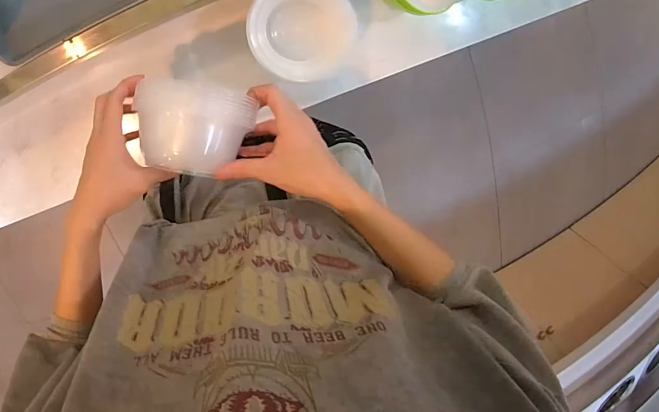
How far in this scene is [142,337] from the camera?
0.309 metres

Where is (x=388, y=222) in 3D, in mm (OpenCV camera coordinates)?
(63, 18, 415)

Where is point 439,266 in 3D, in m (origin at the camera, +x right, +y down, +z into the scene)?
(0.126, 0.069, 0.431)

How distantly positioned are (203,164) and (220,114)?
55mm

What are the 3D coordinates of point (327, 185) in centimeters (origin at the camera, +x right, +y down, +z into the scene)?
(-0.2, -2.1, 40.3)

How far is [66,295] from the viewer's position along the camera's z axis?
1.106 ft

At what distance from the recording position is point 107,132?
34.9 cm

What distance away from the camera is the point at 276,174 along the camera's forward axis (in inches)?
15.66

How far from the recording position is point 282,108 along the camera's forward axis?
0.394 metres

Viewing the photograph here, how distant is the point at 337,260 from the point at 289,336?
0.131 metres

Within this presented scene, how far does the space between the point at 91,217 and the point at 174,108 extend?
142 millimetres

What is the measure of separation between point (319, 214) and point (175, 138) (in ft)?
0.585

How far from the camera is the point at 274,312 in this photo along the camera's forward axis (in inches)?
12.72

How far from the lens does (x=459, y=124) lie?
1699 mm

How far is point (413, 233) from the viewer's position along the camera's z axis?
42.2 centimetres

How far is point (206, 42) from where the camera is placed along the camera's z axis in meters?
0.533
